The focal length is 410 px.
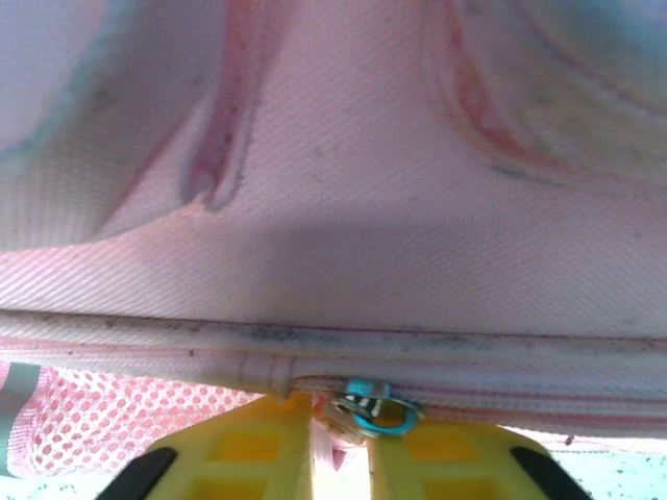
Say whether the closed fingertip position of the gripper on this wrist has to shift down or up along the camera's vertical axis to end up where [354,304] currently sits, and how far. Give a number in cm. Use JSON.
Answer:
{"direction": "up", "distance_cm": 2.6}

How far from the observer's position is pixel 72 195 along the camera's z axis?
5.8 centimetres

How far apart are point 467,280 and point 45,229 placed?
66mm

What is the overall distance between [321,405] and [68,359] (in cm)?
4.7

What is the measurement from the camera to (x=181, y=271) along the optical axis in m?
0.07

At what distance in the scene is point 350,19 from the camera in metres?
0.05

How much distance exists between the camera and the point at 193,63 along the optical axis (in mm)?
56

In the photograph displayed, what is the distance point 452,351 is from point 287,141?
0.04m

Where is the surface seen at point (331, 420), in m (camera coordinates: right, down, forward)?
(-0.001, 0.030, 0.073)

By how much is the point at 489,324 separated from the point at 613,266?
0.02 metres

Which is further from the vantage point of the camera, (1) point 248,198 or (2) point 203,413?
(2) point 203,413

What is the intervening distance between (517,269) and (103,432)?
122 mm

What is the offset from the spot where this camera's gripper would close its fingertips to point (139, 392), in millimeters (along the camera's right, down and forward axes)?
(-60, 7, 29)

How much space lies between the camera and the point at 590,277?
0.07 meters

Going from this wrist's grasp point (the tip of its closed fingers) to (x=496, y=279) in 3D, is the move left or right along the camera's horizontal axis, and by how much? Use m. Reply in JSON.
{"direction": "right", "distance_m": 0.025}

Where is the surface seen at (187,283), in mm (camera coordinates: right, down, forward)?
(-25, 5, 69)

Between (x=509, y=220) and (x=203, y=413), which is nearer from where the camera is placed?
(x=509, y=220)

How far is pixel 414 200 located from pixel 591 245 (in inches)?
1.16

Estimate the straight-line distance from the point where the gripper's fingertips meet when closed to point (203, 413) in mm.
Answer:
53

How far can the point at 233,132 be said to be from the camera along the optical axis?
0.197 feet

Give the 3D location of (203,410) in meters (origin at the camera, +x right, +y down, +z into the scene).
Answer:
(-0.040, 0.047, 0.123)

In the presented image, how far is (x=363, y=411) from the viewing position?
0.07 m

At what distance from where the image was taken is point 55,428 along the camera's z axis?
4.54 inches

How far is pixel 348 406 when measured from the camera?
0.227 feet
